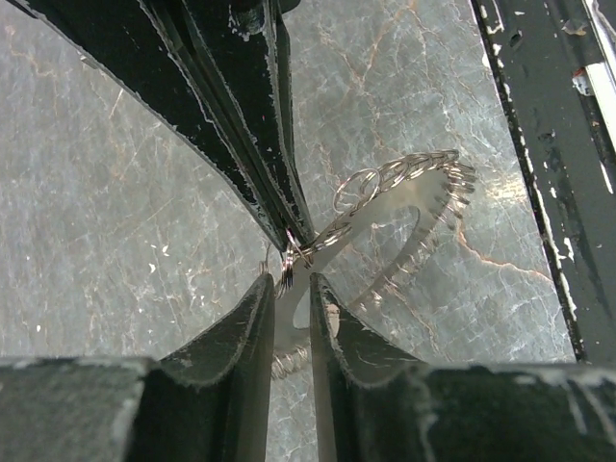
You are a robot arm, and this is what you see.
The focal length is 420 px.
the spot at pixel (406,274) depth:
31.1cm
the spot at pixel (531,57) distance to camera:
29.6cm
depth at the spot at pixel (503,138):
29.6cm
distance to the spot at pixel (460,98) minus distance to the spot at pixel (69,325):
-16.0cm
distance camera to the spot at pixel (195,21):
8.8cm
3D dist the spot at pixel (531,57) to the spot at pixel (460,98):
5.3cm
